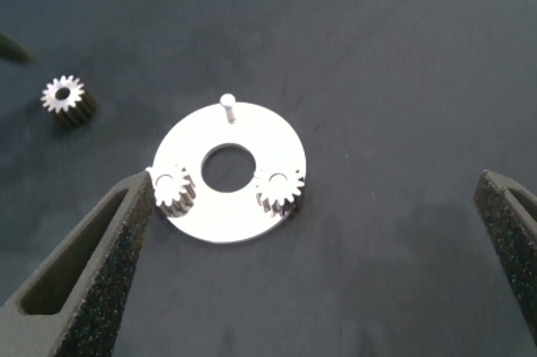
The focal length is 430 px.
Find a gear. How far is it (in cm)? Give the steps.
Location: (68, 104)
Edges: (53, 114), (84, 89)
Size in the image = sqrt((84 - 53)^2 + (114 - 89)^2) = 40 px
Actual size: about 3.6 cm
Depth = focal length * actual size / size in the image = 430 * 3.6 / 40 = 38.7 cm
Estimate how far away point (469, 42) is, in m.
0.429
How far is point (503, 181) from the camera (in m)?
0.114
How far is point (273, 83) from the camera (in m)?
0.423
